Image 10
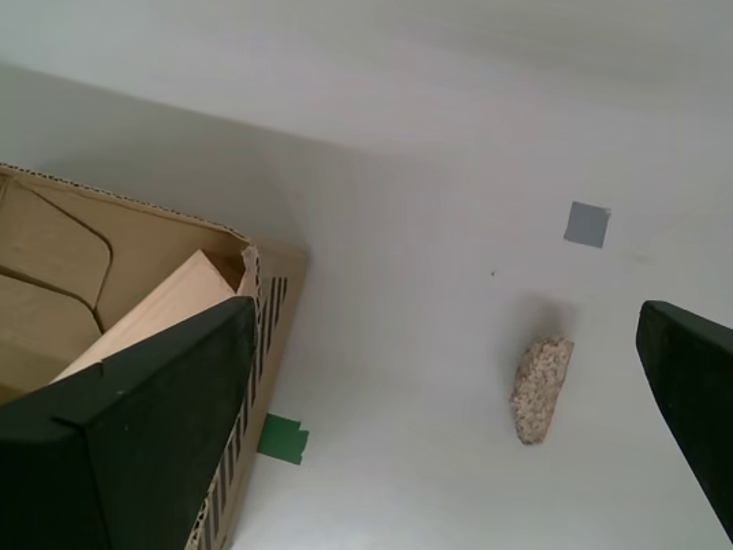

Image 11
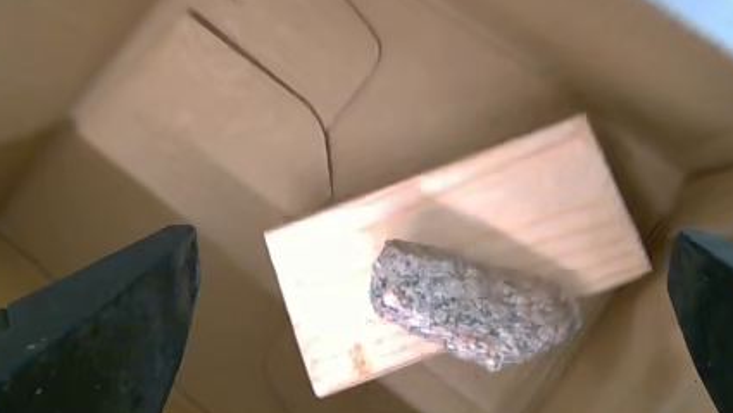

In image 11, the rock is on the right.
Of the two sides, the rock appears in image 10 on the right.
